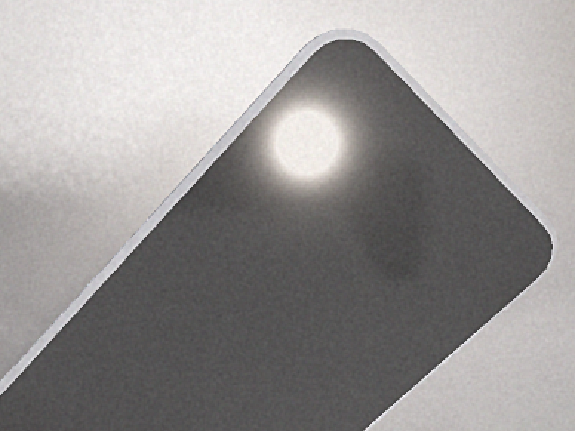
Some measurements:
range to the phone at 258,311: 13.7 centimeters.
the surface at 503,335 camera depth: 15.2 centimeters.
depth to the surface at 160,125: 13.3 centimeters.
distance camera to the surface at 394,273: 13.7 centimeters.
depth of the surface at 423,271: 13.7 centimeters.
